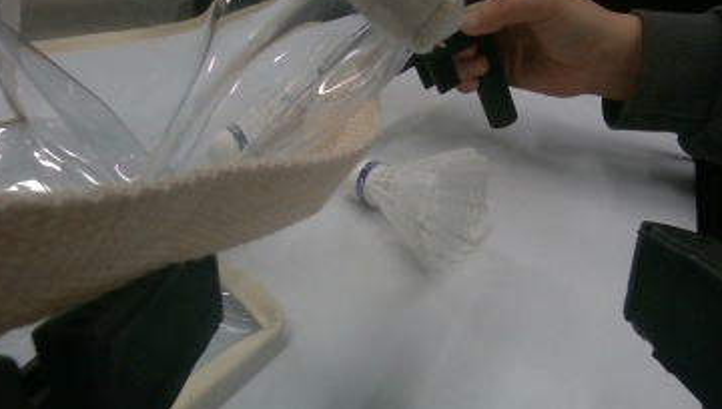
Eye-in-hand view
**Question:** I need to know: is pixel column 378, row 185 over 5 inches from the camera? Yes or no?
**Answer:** yes

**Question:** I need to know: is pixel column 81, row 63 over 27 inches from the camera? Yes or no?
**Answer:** no

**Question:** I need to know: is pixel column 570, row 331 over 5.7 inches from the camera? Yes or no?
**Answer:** yes

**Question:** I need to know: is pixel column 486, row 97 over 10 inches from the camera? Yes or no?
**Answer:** yes

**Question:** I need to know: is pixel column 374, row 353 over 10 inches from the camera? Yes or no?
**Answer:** no

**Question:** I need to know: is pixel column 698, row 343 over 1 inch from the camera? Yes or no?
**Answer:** yes

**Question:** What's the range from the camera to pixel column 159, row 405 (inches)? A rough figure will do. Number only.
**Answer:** 3

